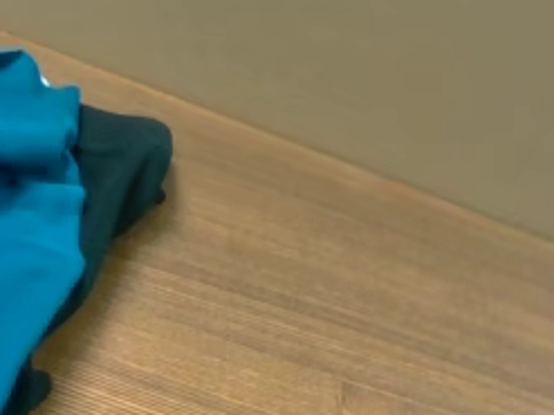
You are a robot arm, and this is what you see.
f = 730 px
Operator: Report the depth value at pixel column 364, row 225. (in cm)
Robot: Pixel column 364, row 225 sits 55.6 centimeters from the camera.
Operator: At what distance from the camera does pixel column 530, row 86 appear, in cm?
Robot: From where the picture was taken, pixel column 530, row 86 is about 59.4 centimeters away.
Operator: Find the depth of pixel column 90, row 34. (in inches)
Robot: The range from the camera to pixel column 90, row 34 is 23.4 inches.
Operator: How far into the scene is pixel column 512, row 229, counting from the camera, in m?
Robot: The distance from the camera to pixel column 512, row 229 is 0.658 meters.
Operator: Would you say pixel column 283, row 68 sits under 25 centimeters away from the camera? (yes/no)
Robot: No
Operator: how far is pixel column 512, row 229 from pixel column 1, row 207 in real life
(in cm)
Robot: As the crow flies, pixel column 1, row 207 to pixel column 512, row 229 is 46.0 centimeters.
